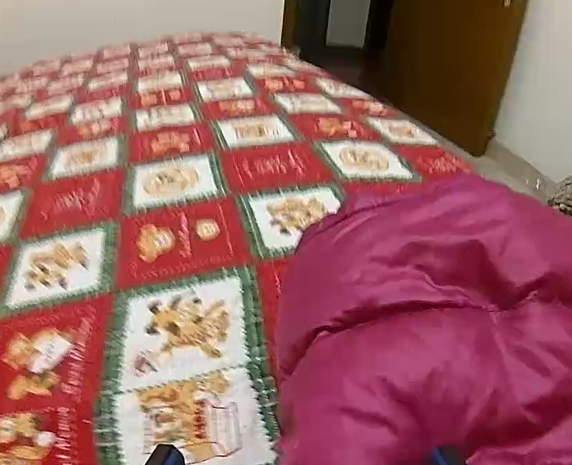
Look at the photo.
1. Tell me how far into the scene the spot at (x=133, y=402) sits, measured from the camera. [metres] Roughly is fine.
About 0.20 m.
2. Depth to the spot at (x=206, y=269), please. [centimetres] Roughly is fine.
About 29 cm.
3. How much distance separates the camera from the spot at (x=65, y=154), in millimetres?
About 450 mm.
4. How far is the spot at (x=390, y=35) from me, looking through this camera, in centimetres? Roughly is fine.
About 262 cm.
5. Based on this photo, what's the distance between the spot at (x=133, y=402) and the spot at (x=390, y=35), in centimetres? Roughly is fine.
About 293 cm.
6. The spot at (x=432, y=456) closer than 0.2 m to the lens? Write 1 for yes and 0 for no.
1
